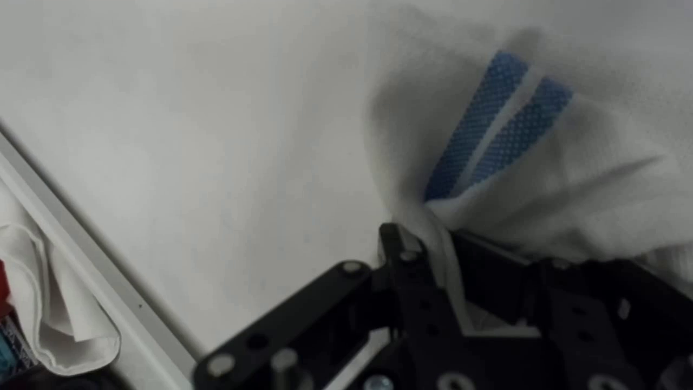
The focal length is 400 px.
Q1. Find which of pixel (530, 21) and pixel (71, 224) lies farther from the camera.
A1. Pixel (71, 224)

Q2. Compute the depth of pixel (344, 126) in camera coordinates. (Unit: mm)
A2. Roughly 185 mm

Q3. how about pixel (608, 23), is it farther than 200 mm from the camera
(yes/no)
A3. No

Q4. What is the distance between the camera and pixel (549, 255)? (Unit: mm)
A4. Roughly 135 mm

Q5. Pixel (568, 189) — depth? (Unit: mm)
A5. Roughly 130 mm

